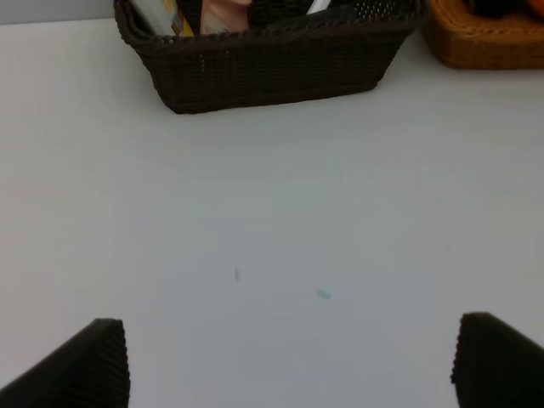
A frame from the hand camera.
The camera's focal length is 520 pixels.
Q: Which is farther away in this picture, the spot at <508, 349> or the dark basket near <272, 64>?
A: The dark basket near <272, 64>.
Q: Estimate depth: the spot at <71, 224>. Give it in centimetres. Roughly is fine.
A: Roughly 35 centimetres.
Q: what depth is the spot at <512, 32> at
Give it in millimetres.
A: Roughly 443 millimetres.
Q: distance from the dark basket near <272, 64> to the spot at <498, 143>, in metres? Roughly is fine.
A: Roughly 0.20 metres.
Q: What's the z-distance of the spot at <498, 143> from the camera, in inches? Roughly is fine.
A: Roughly 17 inches.
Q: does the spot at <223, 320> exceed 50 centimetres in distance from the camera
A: No.
